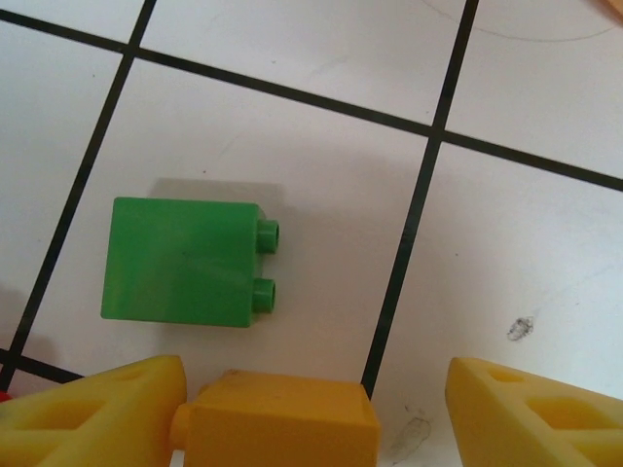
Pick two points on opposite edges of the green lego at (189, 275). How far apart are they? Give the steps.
Physical size: about 3.1 cm
Edge pixels: (187, 323), (194, 201)
Size in pixels = sqrt((194 - 187)^2 + (323 - 201)^2) = 122 px
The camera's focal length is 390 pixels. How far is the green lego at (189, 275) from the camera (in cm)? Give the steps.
Depth = focal length * physical size / size in pixels = 390 * 3.1 / 122 = 9.9 cm
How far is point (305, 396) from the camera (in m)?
0.087
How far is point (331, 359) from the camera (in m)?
0.108
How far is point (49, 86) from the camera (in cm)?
12.1
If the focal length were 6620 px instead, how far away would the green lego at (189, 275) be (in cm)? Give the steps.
Depth = focal length * physical size / size in pixels = 6620 * 3.1 / 122 = 168.2 cm
